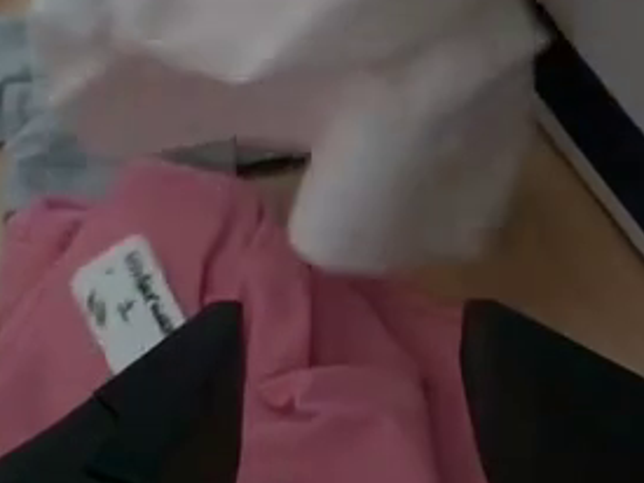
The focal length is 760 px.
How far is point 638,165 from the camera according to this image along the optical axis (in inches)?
10.08

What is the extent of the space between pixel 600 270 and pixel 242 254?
13.9 centimetres

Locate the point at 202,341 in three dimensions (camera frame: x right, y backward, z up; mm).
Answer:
(-14, -89, -12)

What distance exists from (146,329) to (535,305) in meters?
0.146

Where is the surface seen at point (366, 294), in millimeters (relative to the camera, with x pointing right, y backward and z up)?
(16, -291, -20)

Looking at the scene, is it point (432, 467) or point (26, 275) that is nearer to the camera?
point (432, 467)

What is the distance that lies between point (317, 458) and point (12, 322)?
137 mm

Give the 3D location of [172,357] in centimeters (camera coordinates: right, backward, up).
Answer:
(-1.7, -8.4, -1.3)

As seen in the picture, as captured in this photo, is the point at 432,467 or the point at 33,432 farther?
the point at 33,432

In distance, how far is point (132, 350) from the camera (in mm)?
265

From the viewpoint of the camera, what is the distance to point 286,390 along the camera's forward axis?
252 millimetres

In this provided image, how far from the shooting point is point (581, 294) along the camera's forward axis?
29.6 cm

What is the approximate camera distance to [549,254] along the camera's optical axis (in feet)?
1.008

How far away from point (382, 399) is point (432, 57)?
11.1 centimetres

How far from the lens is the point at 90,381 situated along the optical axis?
27.4 cm

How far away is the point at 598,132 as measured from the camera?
27.8 cm

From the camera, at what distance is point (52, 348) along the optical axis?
282 mm

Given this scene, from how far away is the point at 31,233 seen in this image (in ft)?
1.018

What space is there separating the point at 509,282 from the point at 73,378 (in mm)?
170
